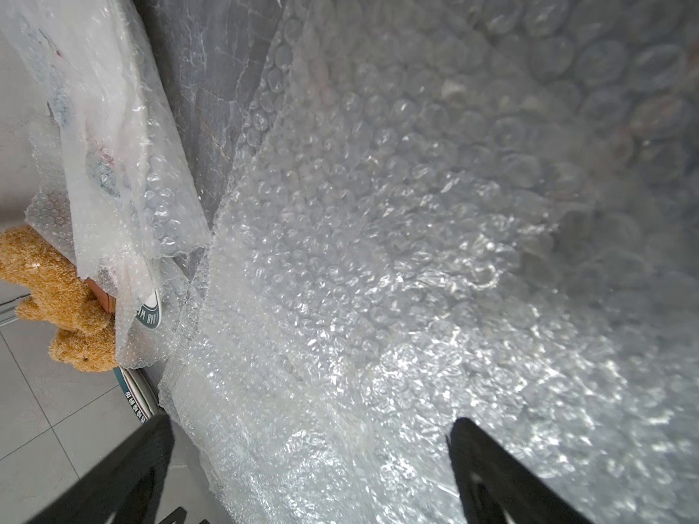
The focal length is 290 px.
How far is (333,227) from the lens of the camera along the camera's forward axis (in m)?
0.151

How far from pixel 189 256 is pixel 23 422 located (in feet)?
2.471

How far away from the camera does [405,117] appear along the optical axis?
0.371ft

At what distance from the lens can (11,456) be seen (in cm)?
55.4

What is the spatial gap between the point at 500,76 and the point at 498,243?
5.0cm

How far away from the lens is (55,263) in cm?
40.0

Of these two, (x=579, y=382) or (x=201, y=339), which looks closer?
(x=579, y=382)

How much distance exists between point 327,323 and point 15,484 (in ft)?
2.881

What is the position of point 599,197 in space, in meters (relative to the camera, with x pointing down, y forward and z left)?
(-0.017, 0.093, -0.071)

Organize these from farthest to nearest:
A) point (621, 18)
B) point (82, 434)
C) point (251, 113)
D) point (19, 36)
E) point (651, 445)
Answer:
1. point (82, 434)
2. point (19, 36)
3. point (251, 113)
4. point (651, 445)
5. point (621, 18)

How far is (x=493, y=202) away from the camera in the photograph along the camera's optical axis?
10.8 cm

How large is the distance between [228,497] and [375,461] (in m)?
0.454

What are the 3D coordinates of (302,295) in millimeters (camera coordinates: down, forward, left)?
(20, 183, 30)

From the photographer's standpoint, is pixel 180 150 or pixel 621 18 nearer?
pixel 621 18

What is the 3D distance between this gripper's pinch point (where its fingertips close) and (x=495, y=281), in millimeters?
81

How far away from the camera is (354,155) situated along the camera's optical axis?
13.0 centimetres

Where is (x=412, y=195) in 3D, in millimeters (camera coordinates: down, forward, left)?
(-25, 122, -24)

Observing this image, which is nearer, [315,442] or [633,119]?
[633,119]

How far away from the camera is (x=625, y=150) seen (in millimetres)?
87

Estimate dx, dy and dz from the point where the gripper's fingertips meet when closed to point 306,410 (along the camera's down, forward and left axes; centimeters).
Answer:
(5.7, 13.3, 2.5)

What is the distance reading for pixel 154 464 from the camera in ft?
0.256

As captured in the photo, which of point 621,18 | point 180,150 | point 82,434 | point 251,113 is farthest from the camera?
point 82,434

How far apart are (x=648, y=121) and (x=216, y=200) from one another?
0.689 ft

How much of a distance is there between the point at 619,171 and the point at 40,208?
1.771ft

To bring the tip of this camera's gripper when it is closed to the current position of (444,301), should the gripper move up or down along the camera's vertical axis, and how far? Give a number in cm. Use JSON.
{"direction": "up", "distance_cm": 3.5}

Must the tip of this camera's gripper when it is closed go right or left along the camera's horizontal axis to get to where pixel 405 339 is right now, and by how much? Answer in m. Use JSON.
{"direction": "right", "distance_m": 0.037}

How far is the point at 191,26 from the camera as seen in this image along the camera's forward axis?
158mm
